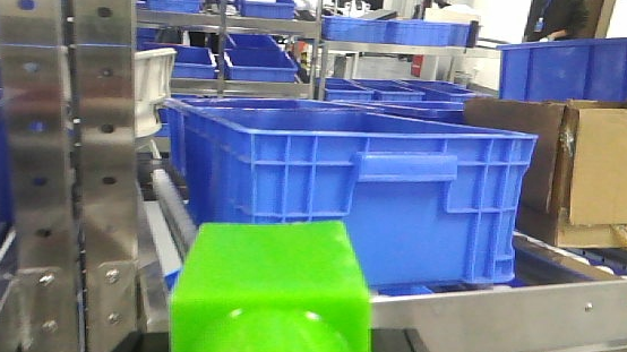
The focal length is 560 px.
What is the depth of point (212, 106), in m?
0.958
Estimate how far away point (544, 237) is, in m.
0.753
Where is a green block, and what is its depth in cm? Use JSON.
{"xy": [269, 307], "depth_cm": 8.7}
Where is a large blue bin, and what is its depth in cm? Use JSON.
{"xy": [423, 192], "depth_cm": 58.4}
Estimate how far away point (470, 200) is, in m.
0.616
